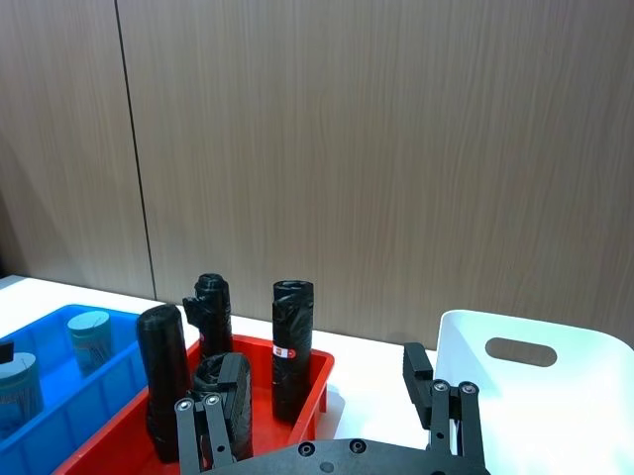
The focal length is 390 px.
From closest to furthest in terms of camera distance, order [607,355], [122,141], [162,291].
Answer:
[607,355], [122,141], [162,291]

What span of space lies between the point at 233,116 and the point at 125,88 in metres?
0.195

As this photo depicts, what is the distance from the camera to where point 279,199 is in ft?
1.975

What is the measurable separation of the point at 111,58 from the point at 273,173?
0.322m

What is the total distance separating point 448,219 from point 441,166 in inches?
2.86

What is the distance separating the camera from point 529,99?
46.2 centimetres

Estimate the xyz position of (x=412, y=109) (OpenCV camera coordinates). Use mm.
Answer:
(127, -168, 506)

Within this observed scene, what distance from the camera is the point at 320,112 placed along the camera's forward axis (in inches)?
21.42

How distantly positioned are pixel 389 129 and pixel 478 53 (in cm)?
13.5

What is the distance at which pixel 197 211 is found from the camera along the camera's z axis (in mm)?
653

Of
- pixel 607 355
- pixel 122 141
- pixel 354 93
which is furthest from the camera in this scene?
pixel 122 141

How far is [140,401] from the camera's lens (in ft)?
1.274

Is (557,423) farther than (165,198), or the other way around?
(165,198)

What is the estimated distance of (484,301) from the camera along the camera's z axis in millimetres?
552

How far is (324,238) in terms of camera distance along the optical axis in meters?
0.599

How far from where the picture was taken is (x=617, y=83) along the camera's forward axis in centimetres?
43.0

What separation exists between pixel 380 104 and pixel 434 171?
0.376ft

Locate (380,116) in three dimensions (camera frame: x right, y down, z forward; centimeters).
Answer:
(8.8, -16.3, 52.1)

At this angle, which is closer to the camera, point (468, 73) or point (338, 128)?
point (468, 73)

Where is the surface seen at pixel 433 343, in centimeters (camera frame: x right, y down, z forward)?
(18.1, 16.3, 59.6)

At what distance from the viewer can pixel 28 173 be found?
0.737 meters

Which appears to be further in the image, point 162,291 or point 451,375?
point 162,291

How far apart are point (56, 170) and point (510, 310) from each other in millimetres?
803
